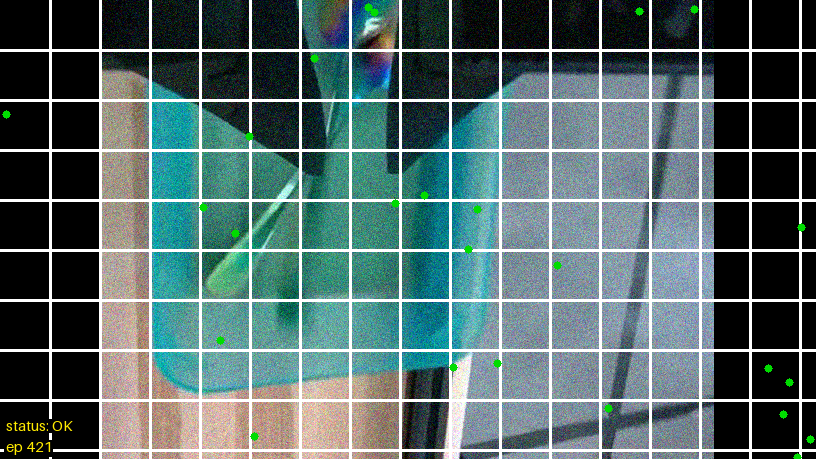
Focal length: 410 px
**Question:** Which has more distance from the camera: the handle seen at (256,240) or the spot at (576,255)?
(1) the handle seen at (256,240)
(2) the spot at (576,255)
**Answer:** 2

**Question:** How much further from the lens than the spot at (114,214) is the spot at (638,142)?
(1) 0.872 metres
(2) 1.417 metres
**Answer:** 2

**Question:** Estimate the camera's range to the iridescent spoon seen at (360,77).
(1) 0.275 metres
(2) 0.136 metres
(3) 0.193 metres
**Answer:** 3

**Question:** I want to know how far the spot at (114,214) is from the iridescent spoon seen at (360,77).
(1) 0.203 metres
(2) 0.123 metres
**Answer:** 2

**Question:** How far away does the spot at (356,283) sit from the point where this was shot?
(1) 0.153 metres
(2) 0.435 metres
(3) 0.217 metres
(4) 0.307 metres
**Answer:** 3

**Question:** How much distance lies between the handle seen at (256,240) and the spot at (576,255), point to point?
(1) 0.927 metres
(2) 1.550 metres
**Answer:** 2

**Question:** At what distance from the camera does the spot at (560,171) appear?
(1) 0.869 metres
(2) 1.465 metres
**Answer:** 2

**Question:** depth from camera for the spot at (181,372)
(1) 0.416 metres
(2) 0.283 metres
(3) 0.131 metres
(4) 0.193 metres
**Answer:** 3

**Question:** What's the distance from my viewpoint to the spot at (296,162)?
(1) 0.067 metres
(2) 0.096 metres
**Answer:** 2

